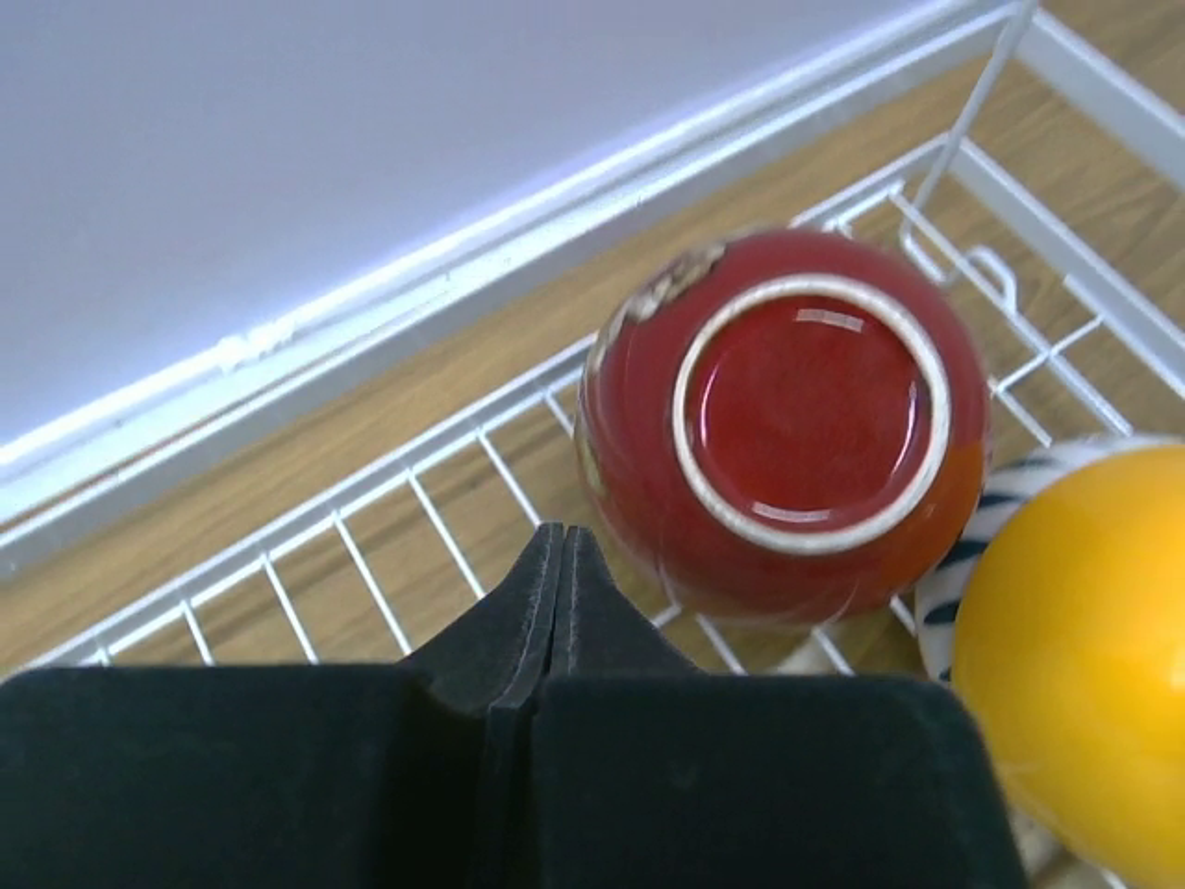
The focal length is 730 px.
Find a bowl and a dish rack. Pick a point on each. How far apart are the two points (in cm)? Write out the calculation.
Bowl: at (784, 408), depth ≈ 15.7 cm
Dish rack: at (1104, 93), depth ≈ 21.8 cm
Gap across the image ≈ 15.1 cm
Depth gap = 21.8 - 15.7 = 6.1 cm
Total distance = sqrt(gap across the image^2 + depth gap^2) = sqrt(15.1^2 + 6.1^2) = 16.3 cm
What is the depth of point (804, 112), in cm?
21.0
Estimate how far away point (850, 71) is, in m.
0.378
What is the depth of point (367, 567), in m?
0.271
